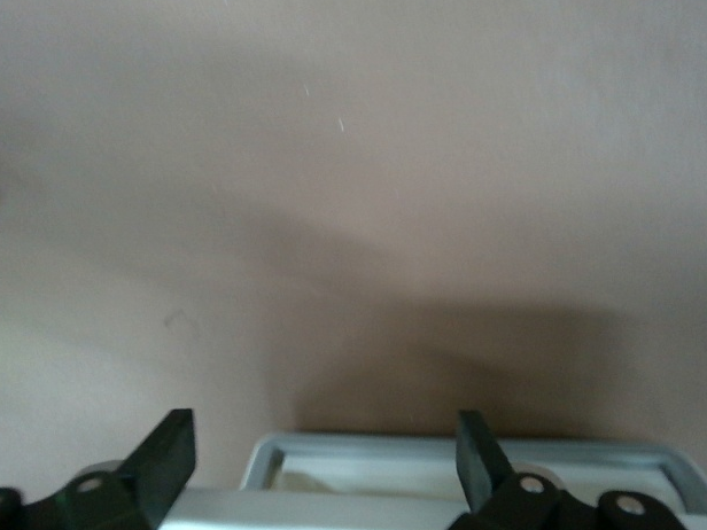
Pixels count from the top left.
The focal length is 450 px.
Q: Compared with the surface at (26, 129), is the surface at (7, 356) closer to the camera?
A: no
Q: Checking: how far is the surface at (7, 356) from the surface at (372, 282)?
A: It's about 11.5 inches.
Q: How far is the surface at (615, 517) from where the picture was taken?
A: Somewhere near 3.7 inches.
